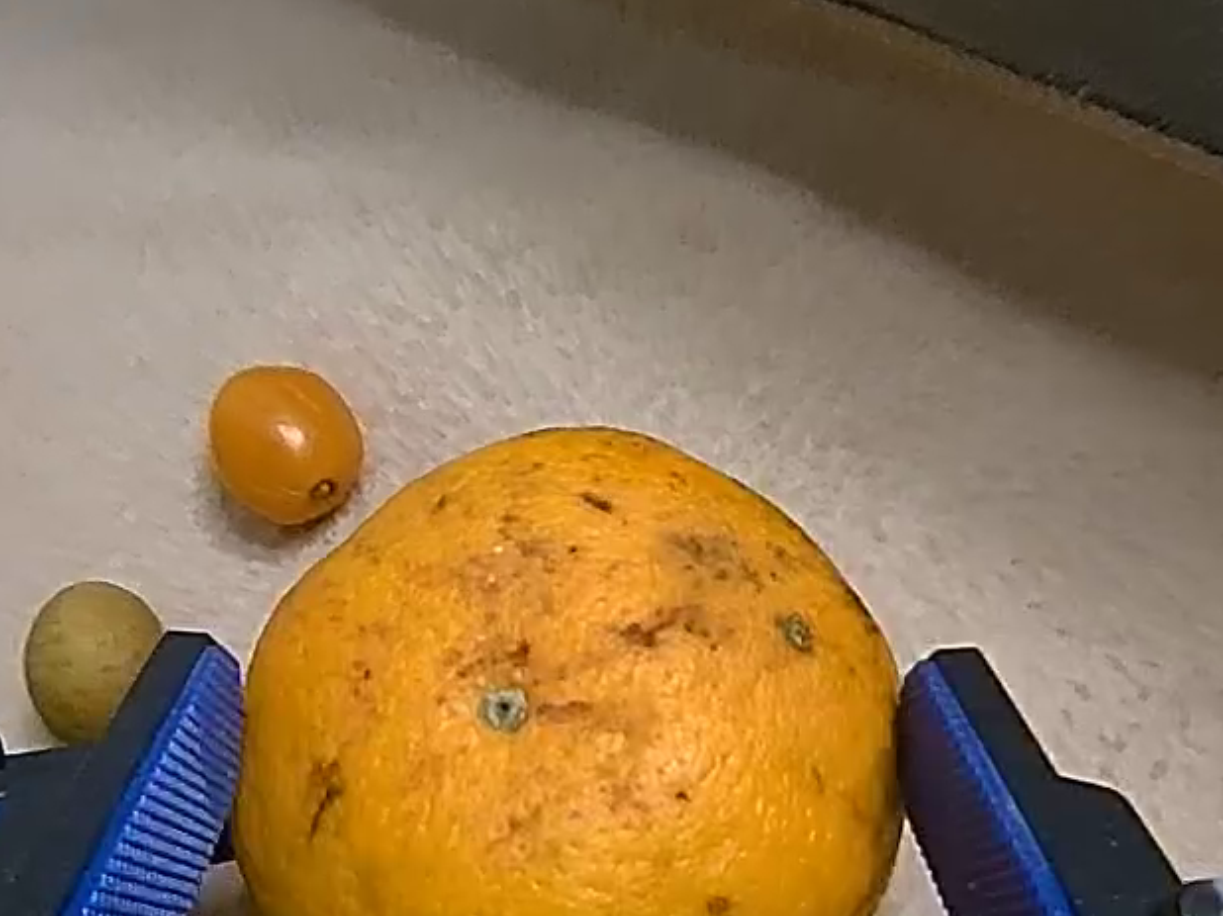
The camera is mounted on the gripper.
**Quick check: is the orange cherry tomato at (278, 428) more than 0.048 metres wide?
1. Yes
2. No**
2

**Should the orange cherry tomato at (278, 428) be moved right or left so that it lands in the horizontal middle of the photo?
1. right
2. left**
1

